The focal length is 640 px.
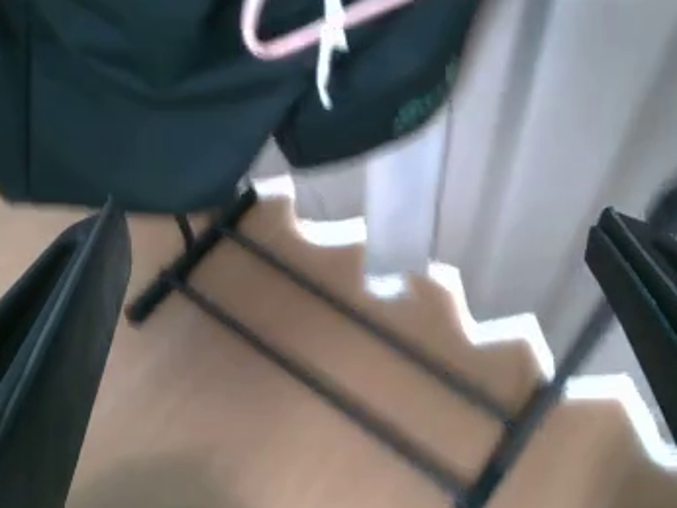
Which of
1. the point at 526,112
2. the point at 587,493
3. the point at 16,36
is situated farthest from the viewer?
the point at 587,493

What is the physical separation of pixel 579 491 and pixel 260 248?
31.78 inches

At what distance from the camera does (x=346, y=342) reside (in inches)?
51.26

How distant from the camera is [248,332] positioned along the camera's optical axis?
1.32 metres

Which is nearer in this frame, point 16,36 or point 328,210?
point 16,36

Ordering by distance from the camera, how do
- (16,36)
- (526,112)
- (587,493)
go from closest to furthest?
(16,36), (526,112), (587,493)

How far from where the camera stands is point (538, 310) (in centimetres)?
122.5

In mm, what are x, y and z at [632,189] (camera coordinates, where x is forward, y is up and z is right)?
(803, 82, 372)

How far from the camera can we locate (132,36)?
497 millimetres

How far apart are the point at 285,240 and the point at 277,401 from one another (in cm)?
38.1

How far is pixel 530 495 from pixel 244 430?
543 mm

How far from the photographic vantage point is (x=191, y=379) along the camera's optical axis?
1270mm

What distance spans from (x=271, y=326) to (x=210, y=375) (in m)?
0.16

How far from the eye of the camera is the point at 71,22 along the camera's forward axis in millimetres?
486

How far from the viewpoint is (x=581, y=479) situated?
115.2 centimetres

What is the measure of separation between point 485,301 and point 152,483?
72.1 centimetres

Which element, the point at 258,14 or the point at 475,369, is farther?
the point at 475,369

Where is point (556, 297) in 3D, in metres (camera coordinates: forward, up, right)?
(1.137, -0.078, 0.391)

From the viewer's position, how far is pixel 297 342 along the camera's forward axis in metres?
1.31

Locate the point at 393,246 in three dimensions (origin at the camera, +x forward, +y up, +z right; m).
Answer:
(1.236, 0.015, 0.108)

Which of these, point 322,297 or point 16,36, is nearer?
point 16,36

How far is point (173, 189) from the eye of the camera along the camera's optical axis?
65.6 centimetres

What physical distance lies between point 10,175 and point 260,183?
879 millimetres
